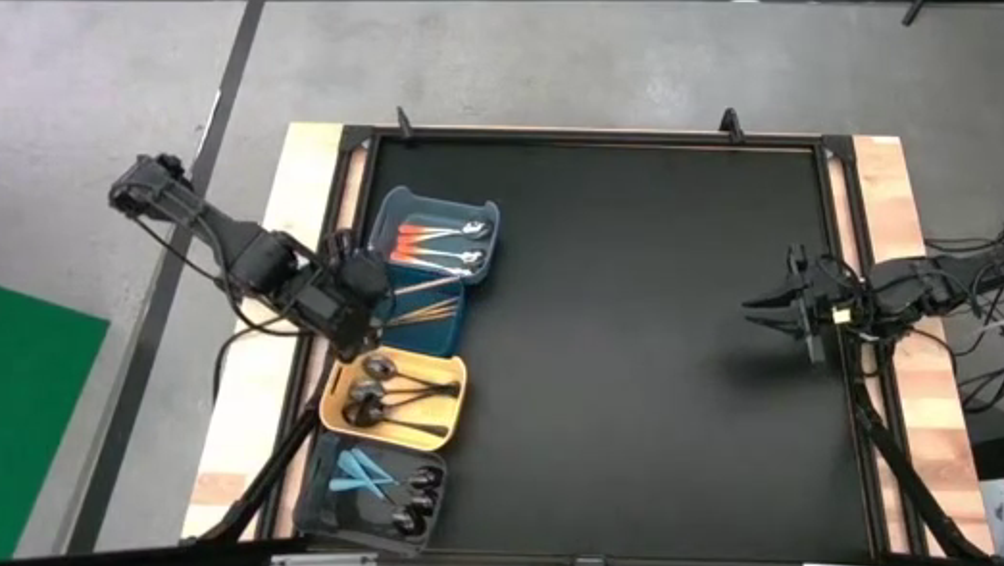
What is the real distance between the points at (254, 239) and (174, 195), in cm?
12.5
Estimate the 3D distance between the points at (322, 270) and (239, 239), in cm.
9.6
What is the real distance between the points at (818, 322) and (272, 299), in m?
0.715
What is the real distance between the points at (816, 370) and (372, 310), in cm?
61.9
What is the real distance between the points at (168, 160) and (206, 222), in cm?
14.4
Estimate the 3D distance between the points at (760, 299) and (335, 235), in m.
0.614
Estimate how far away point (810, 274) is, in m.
0.811
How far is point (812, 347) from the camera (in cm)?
80.5
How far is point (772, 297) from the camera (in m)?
0.873
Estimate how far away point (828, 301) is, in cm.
78.4
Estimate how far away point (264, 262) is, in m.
0.694
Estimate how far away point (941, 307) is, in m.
0.804
